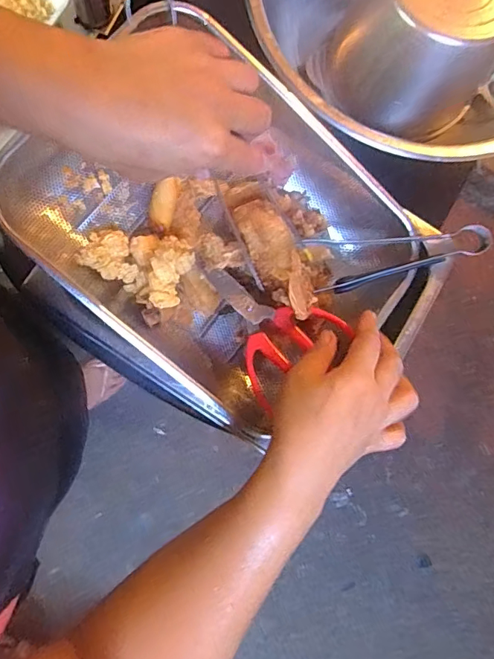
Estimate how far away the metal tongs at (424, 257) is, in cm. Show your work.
Edges: (309, 248), (491, 232)
Physical size ~ 17.0 cm
Size in pixels = sqrt((491 - 309)**2 + (248 - 232)**2) = 183 px
Focal length ~ 460 px
Distance = focal length * physical size / size in pixels = 460 * 17.0 / 183 = 42.7 cm
